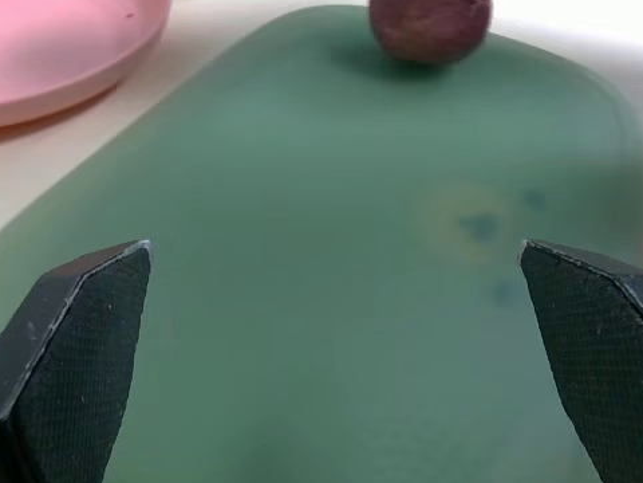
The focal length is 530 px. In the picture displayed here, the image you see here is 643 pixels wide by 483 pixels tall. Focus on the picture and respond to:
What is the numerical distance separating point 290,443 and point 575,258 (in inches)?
3.73

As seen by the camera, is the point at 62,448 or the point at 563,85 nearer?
the point at 62,448

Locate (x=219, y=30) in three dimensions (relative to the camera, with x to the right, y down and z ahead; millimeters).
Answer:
(-60, -124, 300)

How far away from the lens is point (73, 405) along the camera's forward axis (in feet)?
0.222

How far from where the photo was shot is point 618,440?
7.6 cm

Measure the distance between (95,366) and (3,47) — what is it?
0.269 m

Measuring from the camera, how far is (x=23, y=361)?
0.198 feet

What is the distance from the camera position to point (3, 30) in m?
0.280

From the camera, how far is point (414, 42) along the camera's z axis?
0.255 meters

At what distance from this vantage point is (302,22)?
310 mm

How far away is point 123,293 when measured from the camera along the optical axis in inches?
3.41

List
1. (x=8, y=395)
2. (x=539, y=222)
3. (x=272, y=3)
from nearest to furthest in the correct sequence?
(x=8, y=395) → (x=539, y=222) → (x=272, y=3)

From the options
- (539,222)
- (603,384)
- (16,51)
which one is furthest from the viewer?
(16,51)

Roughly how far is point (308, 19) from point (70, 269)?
0.275 metres

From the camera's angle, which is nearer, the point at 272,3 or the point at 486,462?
the point at 486,462

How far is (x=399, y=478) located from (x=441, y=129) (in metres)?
0.158

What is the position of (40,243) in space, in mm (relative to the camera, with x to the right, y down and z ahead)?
(-103, 1, 188)

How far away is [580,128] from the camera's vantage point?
256 millimetres

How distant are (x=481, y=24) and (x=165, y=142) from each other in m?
0.161

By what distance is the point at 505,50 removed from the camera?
0.982ft

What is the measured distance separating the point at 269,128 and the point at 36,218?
0.106m

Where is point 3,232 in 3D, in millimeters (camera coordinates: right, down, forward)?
(-119, -3, 190)
